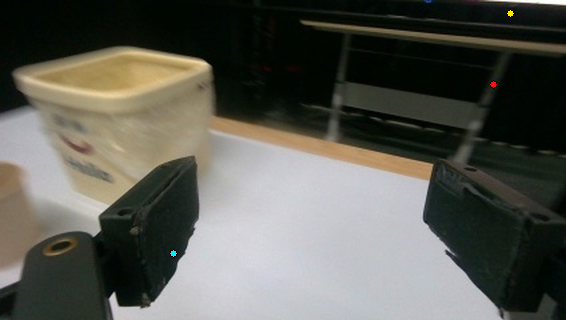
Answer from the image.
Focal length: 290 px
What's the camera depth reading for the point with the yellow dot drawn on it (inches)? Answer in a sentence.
Looking through the camera, the point with the yellow dot drawn on it is about 52.1 inches away.
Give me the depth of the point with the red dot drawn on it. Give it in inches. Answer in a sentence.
In this image, the depth of the point with the red dot drawn on it is roughly 53.6 inches.
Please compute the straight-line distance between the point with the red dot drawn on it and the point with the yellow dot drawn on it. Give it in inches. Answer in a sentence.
The distance separating the point with the red dot drawn on it and the point with the yellow dot drawn on it is roughly 12.7 inches.
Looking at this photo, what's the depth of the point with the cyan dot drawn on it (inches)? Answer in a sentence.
The z-distance from the camera to the point with the cyan dot drawn on it is 3.3 inches.
